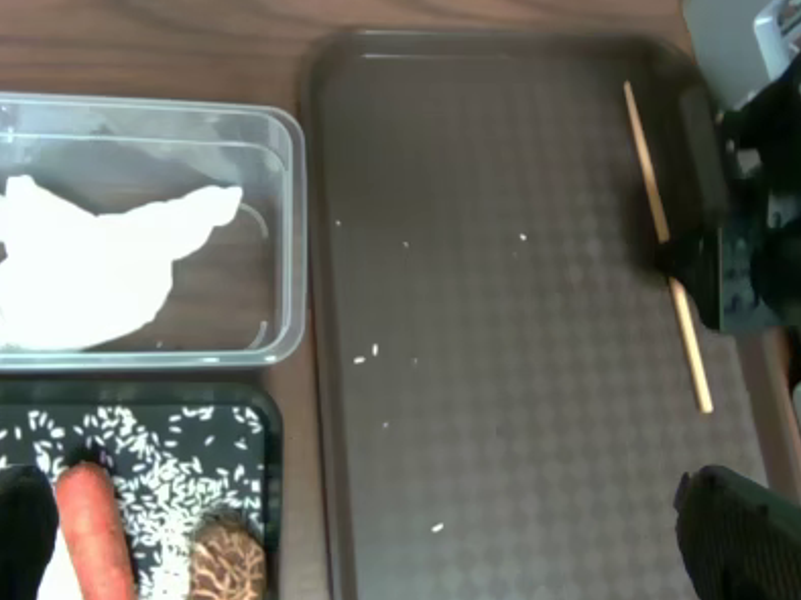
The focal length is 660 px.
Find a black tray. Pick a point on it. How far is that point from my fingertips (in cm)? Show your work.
Where the fingertips would meet: at (364, 502), depth ≈ 9.5 cm
Black tray: at (517, 432), depth ≈ 40.8 cm
Ahead = object depth - fingertip depth = 40.8 - 9.5 = 31.3 cm
Right of the fingertips ≈ 9.1 cm
Down from the fingertips ≈ 6.7 cm
Total distance = sqrt(ahead^2 + right^2 + down^2) = sqrt(31.3^2 + 9.1^2 + 6.7^2) = 33.3 cm
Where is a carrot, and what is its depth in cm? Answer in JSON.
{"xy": [84, 491], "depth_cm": 33.9}
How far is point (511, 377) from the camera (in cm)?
41.7
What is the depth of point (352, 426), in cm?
39.5
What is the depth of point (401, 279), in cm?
42.4
